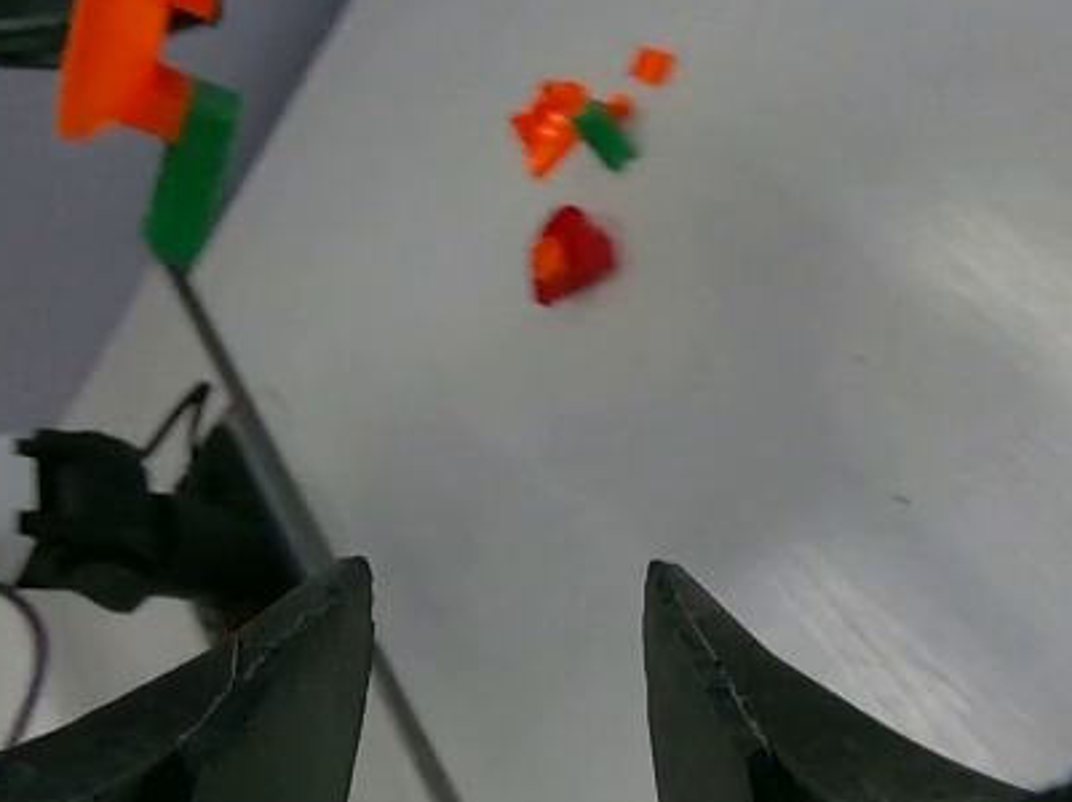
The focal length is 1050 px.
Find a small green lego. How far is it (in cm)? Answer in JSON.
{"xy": [185, 204], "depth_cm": 21.2}
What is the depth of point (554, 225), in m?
0.515
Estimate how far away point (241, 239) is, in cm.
73.2
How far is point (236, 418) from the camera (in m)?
0.681
